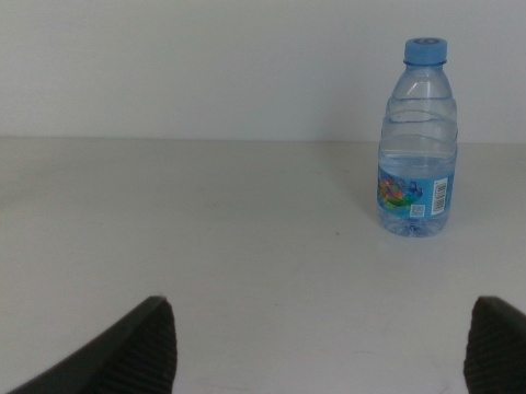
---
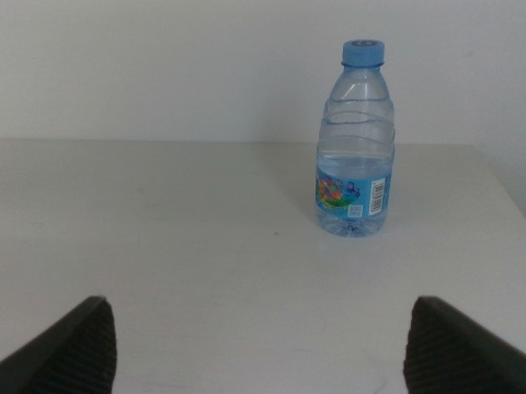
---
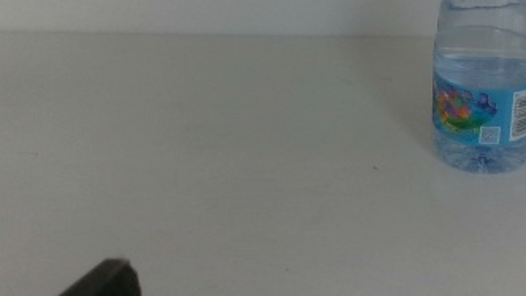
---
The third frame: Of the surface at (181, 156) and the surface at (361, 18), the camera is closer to the surface at (181, 156).
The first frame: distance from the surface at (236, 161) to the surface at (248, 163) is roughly 1.7 cm
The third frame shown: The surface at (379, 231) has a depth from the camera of 40.1 cm.
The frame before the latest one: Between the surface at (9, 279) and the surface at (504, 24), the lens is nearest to the surface at (9, 279).
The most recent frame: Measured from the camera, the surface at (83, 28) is 69.5 cm away.
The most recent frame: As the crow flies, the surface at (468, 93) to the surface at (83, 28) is 41.6 cm.
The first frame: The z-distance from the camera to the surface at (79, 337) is 36.1 cm.
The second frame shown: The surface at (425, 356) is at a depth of 11.0 cm.
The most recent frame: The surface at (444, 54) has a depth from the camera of 41.7 cm.
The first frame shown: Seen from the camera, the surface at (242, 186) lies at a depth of 54.9 cm.
